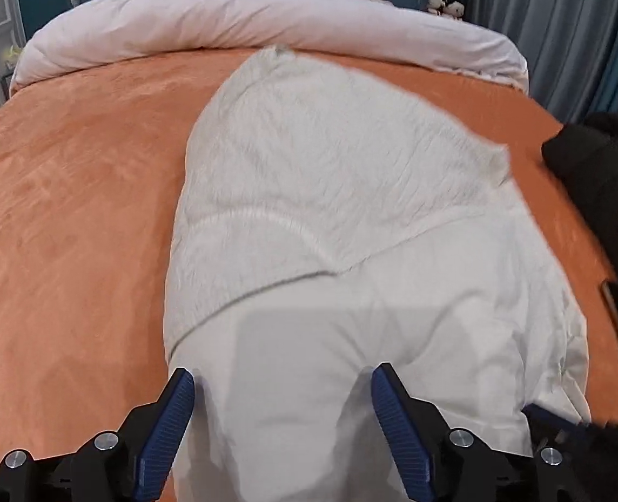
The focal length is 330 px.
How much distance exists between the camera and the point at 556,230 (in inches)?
14.56

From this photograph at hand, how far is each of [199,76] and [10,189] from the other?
0.427 meters

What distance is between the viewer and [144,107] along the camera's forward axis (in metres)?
0.489

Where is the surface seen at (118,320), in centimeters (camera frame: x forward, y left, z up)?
(22.2, 14.6, -5.0)

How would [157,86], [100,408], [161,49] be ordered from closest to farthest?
1. [100,408]
2. [157,86]
3. [161,49]

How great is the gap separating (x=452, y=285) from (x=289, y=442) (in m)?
0.109

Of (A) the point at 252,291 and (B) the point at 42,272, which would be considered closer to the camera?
(A) the point at 252,291

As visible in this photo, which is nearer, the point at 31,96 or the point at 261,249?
the point at 261,249

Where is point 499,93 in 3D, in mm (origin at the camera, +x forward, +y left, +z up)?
(844, -602, 512)

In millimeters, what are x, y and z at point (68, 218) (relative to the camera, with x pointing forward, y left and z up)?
(292, 257, 43)

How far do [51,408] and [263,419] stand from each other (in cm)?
18.1

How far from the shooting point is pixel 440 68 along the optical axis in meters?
0.859

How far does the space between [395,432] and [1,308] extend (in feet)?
1.095

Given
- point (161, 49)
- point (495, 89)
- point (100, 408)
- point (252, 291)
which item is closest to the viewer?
point (252, 291)

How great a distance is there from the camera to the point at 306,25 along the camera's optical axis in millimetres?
735

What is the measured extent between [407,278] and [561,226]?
0.396 metres

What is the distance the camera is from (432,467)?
0.062 meters

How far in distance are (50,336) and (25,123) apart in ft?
1.924

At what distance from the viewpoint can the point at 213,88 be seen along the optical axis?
545 mm

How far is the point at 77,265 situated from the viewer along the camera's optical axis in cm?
25.2

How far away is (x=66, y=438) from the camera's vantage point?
15.2 cm

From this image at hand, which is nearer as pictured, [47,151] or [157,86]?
[47,151]

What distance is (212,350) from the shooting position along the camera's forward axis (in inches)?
4.86
